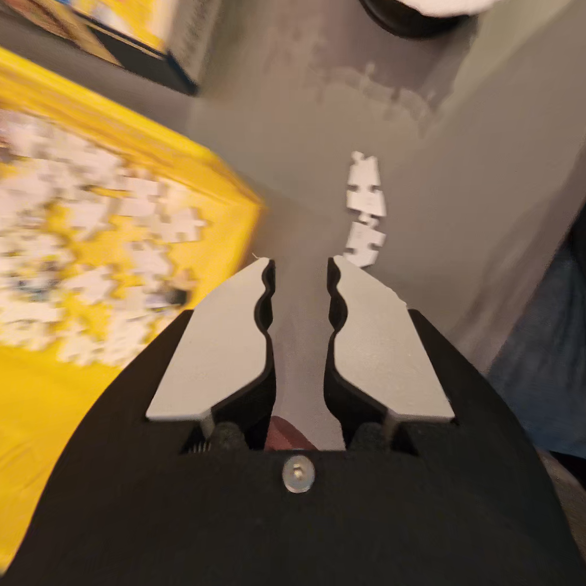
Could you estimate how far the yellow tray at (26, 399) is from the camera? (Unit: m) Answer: roughly 0.207 m
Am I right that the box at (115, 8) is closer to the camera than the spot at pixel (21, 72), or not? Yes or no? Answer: no
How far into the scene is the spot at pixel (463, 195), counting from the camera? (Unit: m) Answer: roughly 0.192 m
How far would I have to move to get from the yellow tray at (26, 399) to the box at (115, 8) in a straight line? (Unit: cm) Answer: roughly 25.2 cm
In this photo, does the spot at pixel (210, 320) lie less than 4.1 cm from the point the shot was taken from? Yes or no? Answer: no
